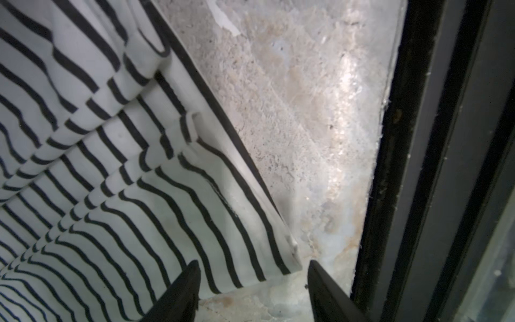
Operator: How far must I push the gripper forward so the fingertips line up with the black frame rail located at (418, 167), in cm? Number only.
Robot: 2.7
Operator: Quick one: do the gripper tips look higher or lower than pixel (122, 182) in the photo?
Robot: lower
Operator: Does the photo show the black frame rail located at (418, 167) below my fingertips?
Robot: no
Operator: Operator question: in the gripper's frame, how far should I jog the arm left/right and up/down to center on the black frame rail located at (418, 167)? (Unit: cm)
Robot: 9.2 right, 4.0 up
